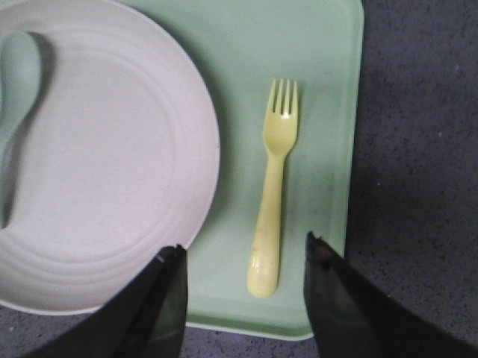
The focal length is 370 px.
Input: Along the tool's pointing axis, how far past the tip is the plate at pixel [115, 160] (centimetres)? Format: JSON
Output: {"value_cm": 16.5}
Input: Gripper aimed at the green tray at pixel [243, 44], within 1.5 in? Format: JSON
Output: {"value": false}
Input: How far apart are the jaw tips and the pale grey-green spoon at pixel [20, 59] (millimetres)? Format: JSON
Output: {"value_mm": 252}
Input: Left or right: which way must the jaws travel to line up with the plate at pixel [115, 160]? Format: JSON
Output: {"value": "left"}
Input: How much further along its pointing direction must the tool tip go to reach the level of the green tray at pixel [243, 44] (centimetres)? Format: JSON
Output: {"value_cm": 19.9}
